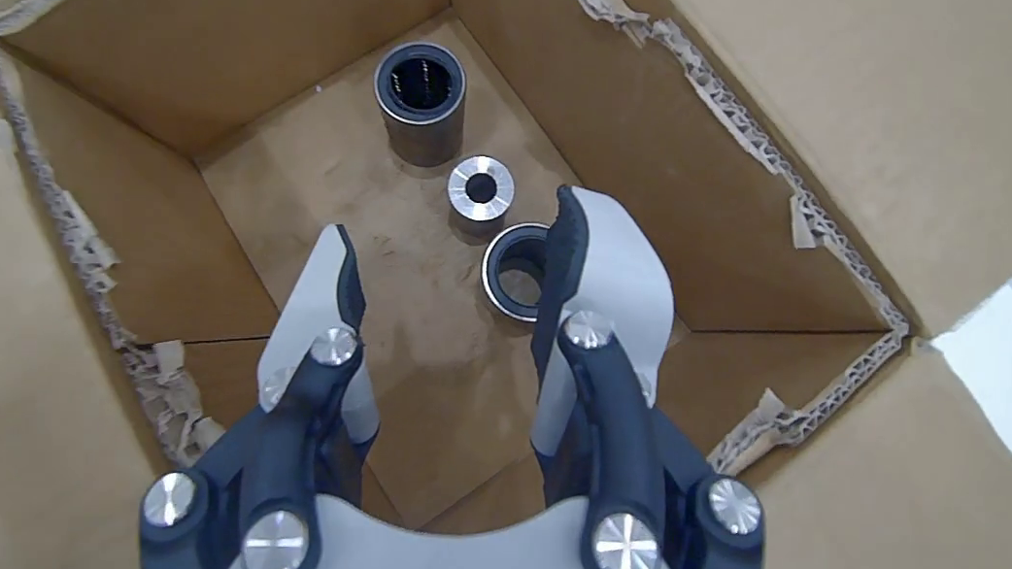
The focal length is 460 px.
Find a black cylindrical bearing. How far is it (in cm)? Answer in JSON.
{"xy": [421, 82], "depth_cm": 28.1}
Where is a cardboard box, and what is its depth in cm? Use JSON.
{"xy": [834, 99], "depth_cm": 15.7}
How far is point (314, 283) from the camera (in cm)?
10.3
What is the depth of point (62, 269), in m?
0.15
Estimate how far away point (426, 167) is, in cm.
31.8
